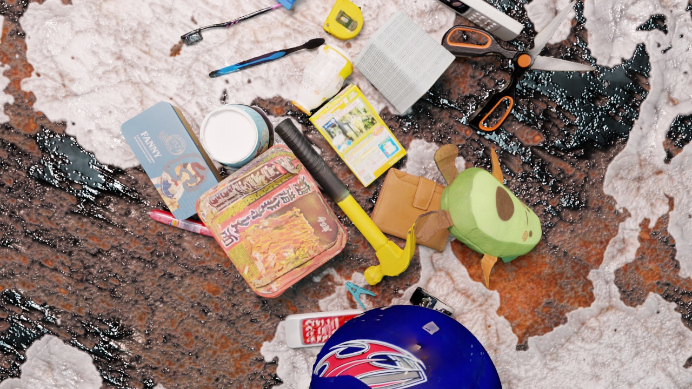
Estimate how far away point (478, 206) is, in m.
0.718
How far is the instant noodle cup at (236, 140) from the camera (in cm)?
73.0
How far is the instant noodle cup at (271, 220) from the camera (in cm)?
73.8
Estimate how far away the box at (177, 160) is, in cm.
75.7
